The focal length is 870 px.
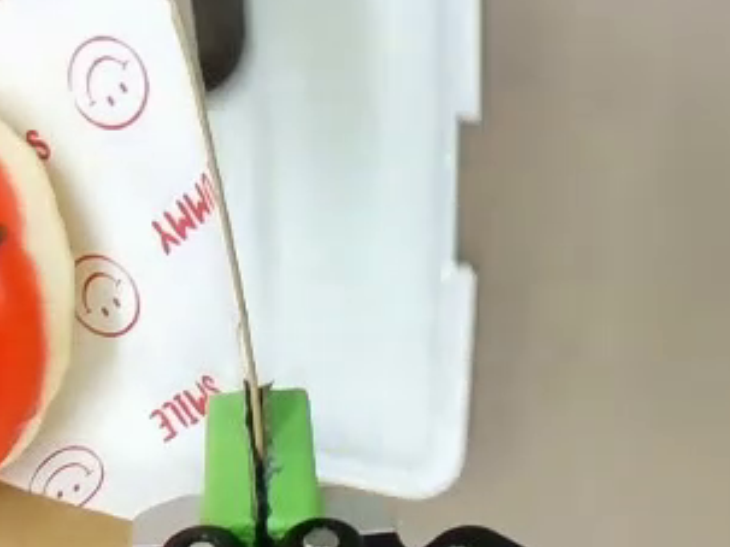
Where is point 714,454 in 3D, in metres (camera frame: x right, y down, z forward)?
(0.253, 0.132, 0.588)

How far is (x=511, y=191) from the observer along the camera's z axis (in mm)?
580

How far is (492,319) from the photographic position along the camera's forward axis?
61.1cm

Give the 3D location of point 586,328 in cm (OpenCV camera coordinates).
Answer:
(15.4, 4.0, 59.2)

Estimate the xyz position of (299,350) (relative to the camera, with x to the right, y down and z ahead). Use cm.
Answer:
(-4.9, 5.9, 66.2)

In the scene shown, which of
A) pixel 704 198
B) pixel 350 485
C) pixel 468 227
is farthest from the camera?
pixel 350 485

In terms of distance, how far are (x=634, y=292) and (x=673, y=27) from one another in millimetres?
175

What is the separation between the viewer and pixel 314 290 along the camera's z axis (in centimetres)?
64.3

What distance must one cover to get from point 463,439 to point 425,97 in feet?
0.821

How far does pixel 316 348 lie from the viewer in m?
0.655

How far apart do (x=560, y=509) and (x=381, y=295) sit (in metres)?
0.214

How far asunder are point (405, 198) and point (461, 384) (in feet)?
0.440

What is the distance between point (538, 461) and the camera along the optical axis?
2.078ft

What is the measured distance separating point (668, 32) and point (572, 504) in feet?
1.127

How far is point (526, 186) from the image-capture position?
57.6 centimetres

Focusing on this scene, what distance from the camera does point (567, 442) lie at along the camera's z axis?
24.46 inches

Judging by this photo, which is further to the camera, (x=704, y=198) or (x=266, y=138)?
(x=266, y=138)

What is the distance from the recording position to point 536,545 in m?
0.653

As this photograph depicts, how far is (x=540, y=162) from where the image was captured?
22.37 inches

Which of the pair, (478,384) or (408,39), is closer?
(408,39)

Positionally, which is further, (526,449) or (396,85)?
(526,449)

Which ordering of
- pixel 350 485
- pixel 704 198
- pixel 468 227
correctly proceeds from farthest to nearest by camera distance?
1. pixel 350 485
2. pixel 468 227
3. pixel 704 198

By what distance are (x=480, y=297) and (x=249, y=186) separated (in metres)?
0.187
